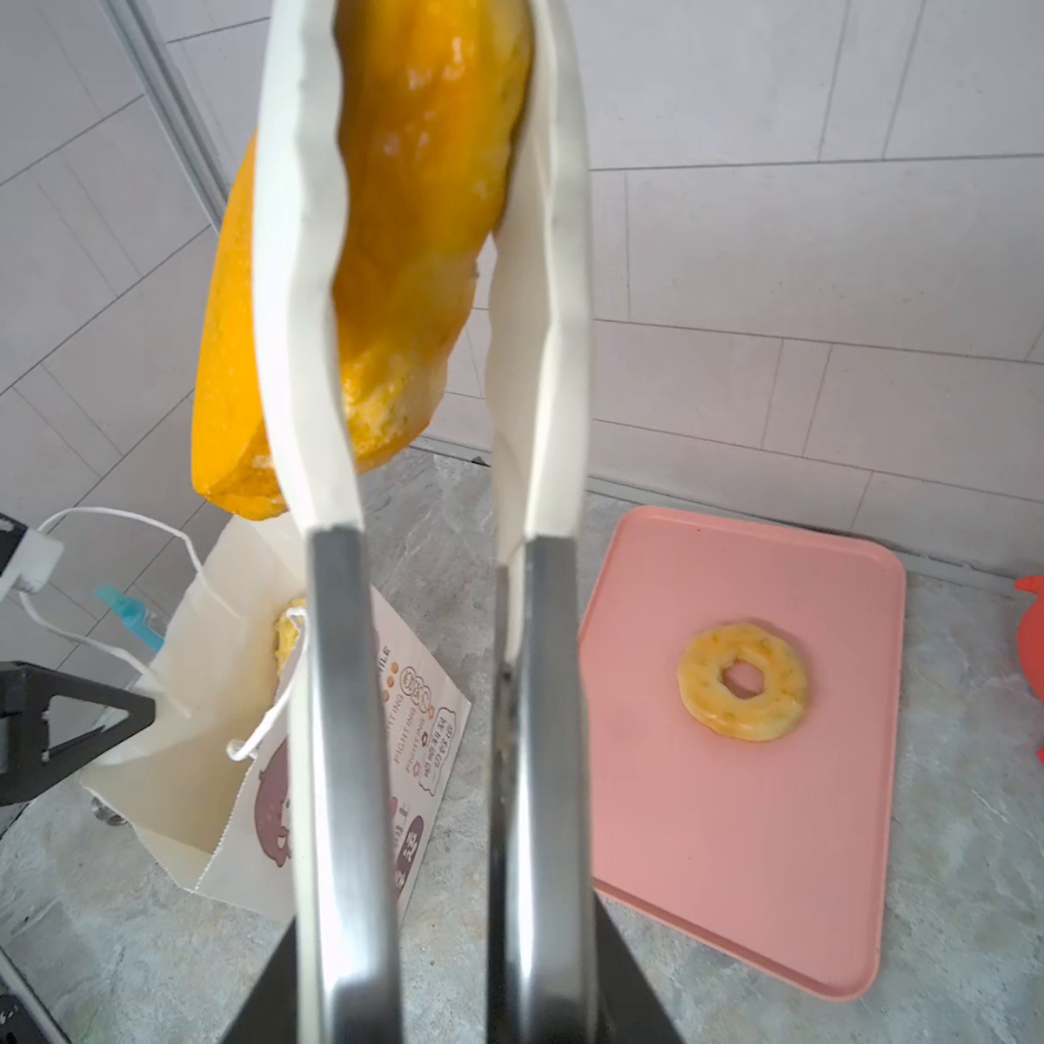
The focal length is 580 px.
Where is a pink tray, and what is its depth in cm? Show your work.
Position in the image: (742, 835)
Edge pixels: (720, 949), (749, 522)
Apparent size = sqrt((749 - 720)^2 + (949 - 522)^2) = 428 px
Physical size: about 37.5 cm
Depth = focal length * physical size / apparent size = 580 * 37.5 / 428 = 50.8 cm
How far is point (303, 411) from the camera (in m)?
0.066
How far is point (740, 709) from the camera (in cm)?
49.8
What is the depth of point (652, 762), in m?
0.517
